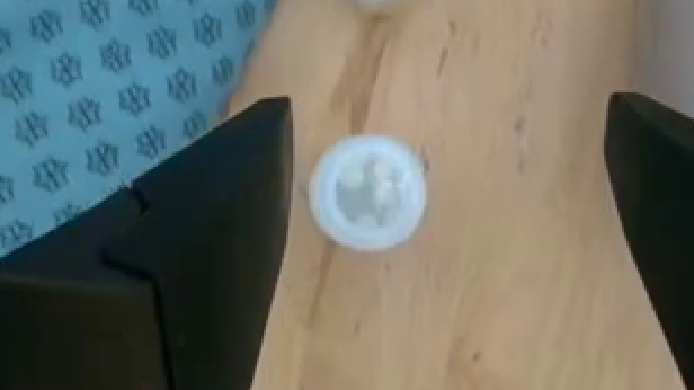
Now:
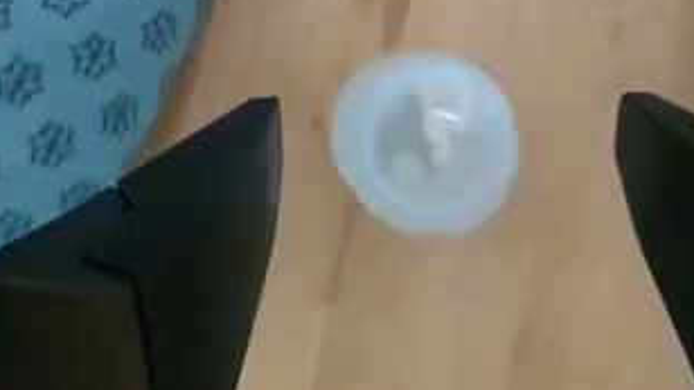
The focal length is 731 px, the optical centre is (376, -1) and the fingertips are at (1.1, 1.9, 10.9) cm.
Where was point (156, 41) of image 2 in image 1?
[191, 131]
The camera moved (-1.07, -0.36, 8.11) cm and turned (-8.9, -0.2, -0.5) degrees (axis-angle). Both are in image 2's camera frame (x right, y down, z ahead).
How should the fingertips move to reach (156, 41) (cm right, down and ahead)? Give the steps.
Match in image 1: (191, 131)
Lens distortion: small
Without the rotation = (191, 131) rotated by (8.9, 0.2, 0.5) degrees = (196, 14)
Shift in x = 196 - 156 = 40 px
Pixels from centre = 196 - 376 = -180 px
Depth = (focal length * move right - pixels from centre * move ahead) / shift = (731 * (-1.07) - (-180) * 8.11) / 40 = (-782.17 - (-1459.8)) / 40 = 677.63 / 40 = 16.9 cm
Right of the camera = (x - centre x) * depth / focal length = (156 - 376) * 16.9 / 731 = -5.1 cm
Down from the camera = (y - centre y) * depth / focal length = (41 - (-1)) * 16.9 / 731 = 1.0 cm
Offset = (right, down, depth) - fingertips = (-5.1, 1.0, 16.9) - (1.1, 1.9, 10.9) = (-6.2, -0.9, 6.0) cm
Between the fingers? no
